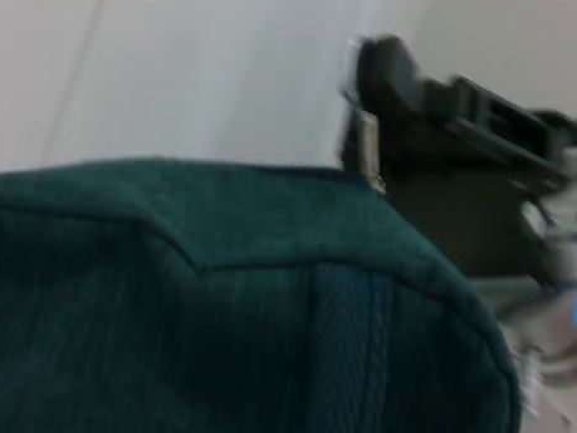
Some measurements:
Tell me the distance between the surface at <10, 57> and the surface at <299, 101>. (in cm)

Somewhere around 57.1 cm.

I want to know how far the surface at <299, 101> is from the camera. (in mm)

Roughly 1045 mm.

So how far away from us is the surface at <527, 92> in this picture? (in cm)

The surface at <527, 92> sits about 144.0 cm away.

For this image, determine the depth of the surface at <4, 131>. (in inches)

Somewhere near 21.1 in.

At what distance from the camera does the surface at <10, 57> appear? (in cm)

Roughly 51.4 cm.

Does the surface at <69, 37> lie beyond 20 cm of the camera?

Yes

